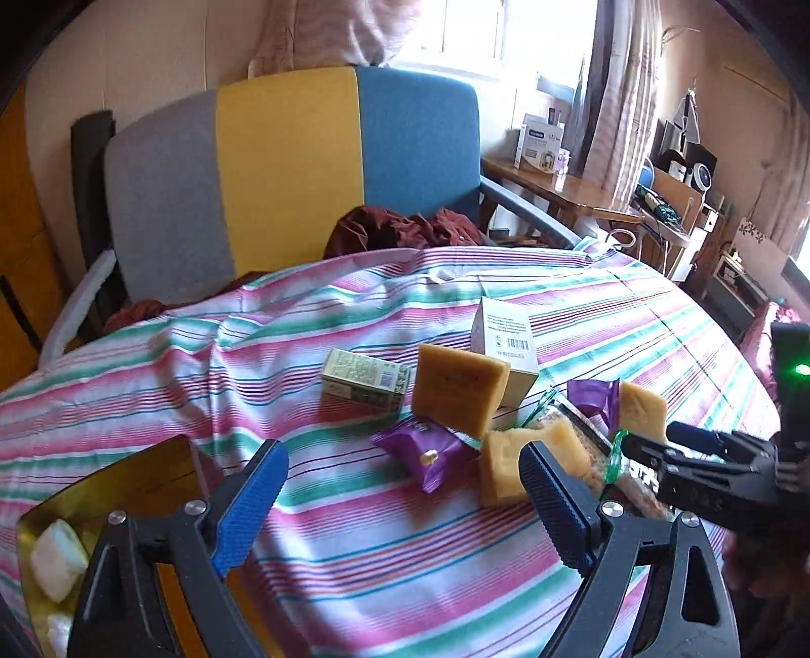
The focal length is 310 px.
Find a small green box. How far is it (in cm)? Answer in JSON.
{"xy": [364, 377], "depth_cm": 25.0}
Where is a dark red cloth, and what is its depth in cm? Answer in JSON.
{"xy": [400, 231], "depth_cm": 54.5}
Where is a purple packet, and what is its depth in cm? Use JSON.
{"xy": [426, 447], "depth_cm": 21.3}
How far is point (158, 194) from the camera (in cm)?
54.3
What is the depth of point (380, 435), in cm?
23.3
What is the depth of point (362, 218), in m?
0.559
